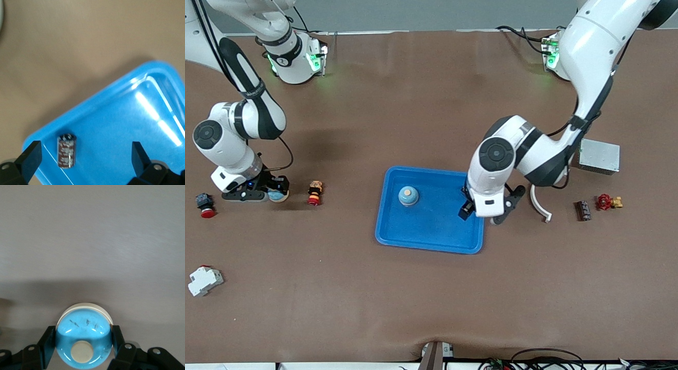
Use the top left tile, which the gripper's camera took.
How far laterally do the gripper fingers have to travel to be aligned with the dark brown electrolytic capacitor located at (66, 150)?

left: 3 cm

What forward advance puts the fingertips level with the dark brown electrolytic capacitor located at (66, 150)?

6 cm

